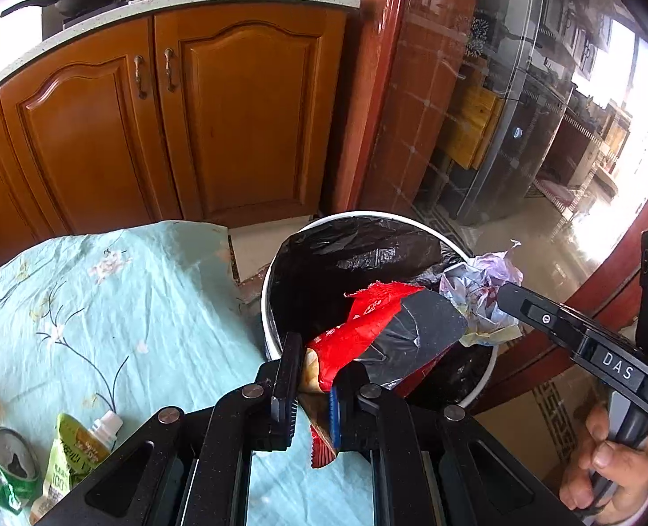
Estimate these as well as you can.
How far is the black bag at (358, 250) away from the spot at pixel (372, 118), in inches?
Measured in 3D, the distance from the black bag at (358, 250) to the spot at pixel (372, 118) is 20 in.
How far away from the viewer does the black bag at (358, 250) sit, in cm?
Along the camera's viewing axis, the black bag at (358, 250) is 26 cm out.
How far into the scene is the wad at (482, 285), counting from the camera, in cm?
From the viewpoint of this photo, the wad at (482, 285) is 14 cm away.
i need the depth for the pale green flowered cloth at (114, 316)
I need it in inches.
The pale green flowered cloth at (114, 316) lies at roughly 7 in from the camera.
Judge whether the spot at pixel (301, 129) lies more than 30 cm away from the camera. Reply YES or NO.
YES.
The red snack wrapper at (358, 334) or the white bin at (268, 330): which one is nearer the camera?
Looking at the red snack wrapper at (358, 334) and the white bin at (268, 330), the camera sits closer to the red snack wrapper.
